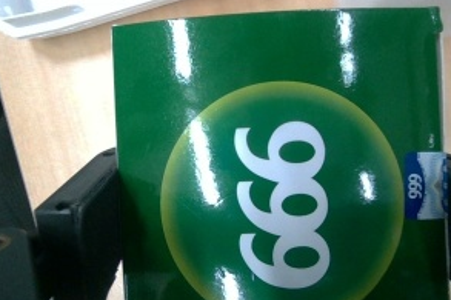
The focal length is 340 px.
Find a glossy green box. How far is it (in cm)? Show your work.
Location: (279, 105)
Edges: (121, 178), (403, 169)
Span in the image = sqrt((403 - 121)**2 + (178 - 169)**2) = 282 px
Real span ~ 6.6 cm
Depth = focal length * real span / span in the image = 340 * 6.6 / 282 = 8.0 cm
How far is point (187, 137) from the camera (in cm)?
7.7
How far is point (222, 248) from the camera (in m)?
0.078
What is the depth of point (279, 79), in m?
0.076
